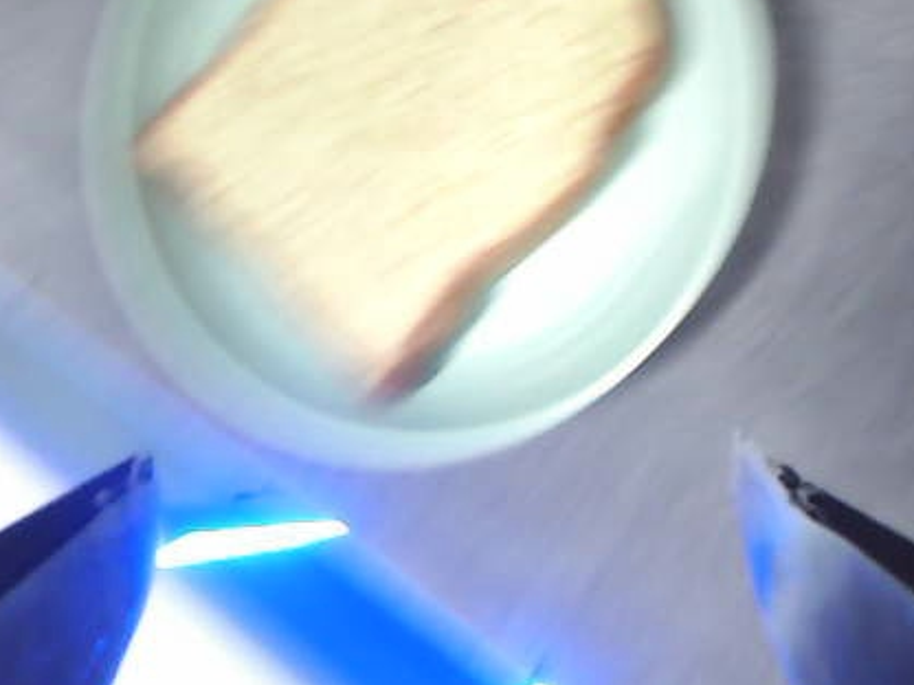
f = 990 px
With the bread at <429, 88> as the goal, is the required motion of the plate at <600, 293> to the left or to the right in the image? Left
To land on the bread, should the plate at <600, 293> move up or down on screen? Up
